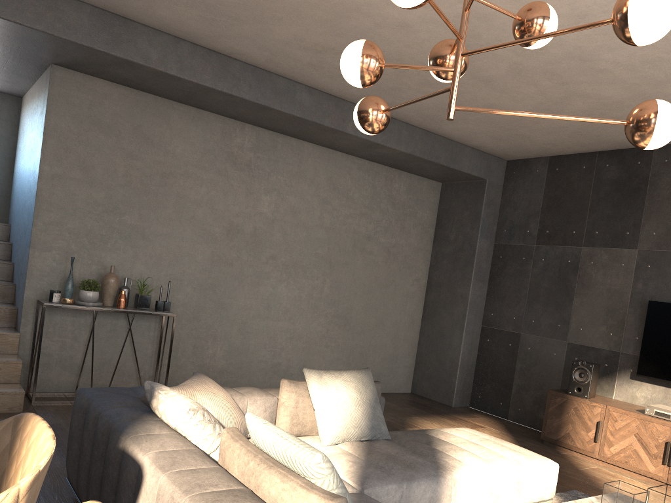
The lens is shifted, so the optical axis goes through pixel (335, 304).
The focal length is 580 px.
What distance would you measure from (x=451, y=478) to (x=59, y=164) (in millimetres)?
4005

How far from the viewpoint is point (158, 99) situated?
5.27 metres

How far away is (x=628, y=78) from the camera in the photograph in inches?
164

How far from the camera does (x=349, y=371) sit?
147 inches

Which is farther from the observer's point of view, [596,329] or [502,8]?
[596,329]

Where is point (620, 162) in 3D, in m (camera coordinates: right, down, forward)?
(2.90, -1.45, 5.87)

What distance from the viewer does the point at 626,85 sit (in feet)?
14.0

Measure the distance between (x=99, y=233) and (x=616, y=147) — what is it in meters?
5.08

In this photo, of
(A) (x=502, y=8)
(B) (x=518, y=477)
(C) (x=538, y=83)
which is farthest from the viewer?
(C) (x=538, y=83)

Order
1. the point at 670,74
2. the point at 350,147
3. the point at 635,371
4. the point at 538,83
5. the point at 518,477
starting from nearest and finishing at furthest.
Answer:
the point at 518,477 → the point at 670,74 → the point at 538,83 → the point at 635,371 → the point at 350,147

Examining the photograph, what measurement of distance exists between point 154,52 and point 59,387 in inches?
115

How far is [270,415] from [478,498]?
4.32 ft

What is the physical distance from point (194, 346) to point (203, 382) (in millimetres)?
2707

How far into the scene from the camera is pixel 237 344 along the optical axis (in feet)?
19.8

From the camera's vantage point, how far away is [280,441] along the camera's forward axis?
6.65ft

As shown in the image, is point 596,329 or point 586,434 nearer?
point 586,434

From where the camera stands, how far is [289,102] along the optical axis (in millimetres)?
5214

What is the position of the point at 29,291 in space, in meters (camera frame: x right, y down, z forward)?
(-2.56, -0.11, 4.84)

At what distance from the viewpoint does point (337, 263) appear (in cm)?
665

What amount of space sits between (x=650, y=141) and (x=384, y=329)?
16.7 ft

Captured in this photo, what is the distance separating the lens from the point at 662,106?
7.19ft

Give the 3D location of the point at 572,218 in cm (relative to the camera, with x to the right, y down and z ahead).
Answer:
(256, -93, 626)

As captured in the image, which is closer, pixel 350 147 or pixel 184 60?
pixel 184 60
